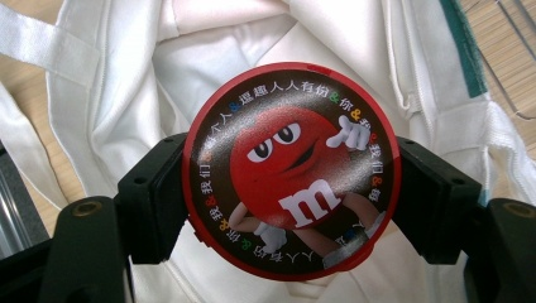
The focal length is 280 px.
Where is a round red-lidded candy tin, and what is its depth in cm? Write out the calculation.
Location: (291, 157)
Opposite edges: (182, 171), (400, 171)
Size in pixels = 400 - 182 = 218 px
Real size: about 6.6 cm
Depth = focal length * real size / size in pixels = 280 * 6.6 / 218 = 8.5 cm
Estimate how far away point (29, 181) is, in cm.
22.7
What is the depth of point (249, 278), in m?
0.17
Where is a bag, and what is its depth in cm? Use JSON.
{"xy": [138, 58], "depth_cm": 18.3}
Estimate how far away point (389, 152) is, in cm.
8.3
